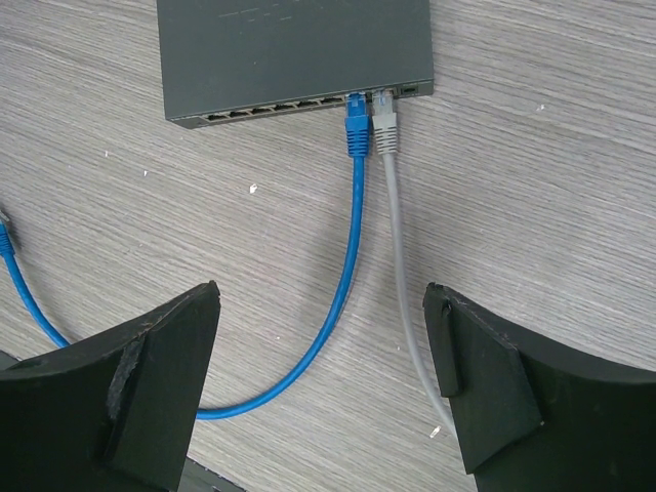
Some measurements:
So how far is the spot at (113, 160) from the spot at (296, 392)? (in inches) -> Approximately 8 inches.
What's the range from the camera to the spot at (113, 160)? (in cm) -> Approximately 28 centimetres.
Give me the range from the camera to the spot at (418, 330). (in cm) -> Approximately 24 centimetres.
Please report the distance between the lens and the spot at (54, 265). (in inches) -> Approximately 12 inches.
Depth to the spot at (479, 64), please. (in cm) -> Approximately 22 centimetres.
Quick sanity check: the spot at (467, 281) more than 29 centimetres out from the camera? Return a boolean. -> False
